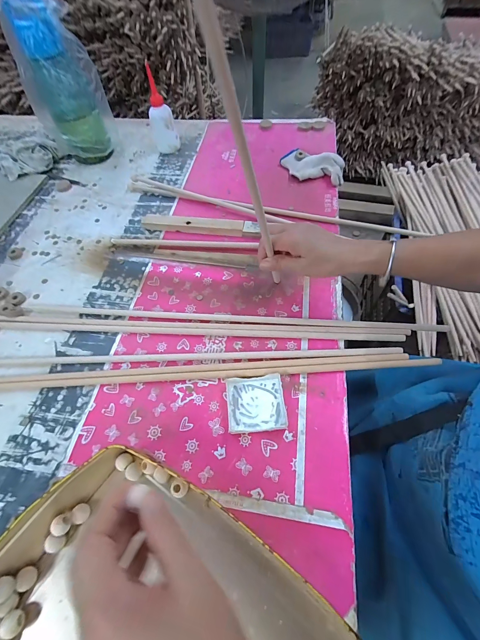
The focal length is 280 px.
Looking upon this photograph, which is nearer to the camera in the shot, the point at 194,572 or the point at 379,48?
the point at 194,572

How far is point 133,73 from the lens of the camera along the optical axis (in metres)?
1.08

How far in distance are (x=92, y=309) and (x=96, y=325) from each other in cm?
4.0

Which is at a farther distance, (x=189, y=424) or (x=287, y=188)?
(x=287, y=188)

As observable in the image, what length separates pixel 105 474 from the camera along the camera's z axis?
0.34m

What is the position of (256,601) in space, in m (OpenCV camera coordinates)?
(0.016, 0.275, 0.274)

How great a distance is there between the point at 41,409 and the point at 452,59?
1722 millimetres

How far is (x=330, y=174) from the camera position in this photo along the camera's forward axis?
628 millimetres

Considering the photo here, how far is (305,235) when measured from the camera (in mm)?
374

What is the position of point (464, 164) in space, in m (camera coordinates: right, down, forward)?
(0.709, -0.492, 0.887)

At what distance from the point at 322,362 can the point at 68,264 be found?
1.660ft

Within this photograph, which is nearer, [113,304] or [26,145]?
[113,304]

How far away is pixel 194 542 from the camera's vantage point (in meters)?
0.30

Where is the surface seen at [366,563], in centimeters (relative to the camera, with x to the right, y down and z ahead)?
(15.9, 30.6, 35.3)

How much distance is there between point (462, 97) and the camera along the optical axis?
3.851 feet

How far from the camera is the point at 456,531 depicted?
0.859ft

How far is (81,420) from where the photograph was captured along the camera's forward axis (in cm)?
38.9

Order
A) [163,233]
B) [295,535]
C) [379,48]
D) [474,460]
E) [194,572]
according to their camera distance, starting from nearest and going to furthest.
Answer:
[194,572] → [474,460] → [295,535] → [163,233] → [379,48]

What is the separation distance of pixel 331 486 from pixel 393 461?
120 millimetres

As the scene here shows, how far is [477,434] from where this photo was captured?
23.5 centimetres

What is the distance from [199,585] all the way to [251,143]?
33.64 inches

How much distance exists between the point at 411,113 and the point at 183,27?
1.02 metres

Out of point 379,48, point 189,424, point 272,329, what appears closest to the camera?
point 189,424
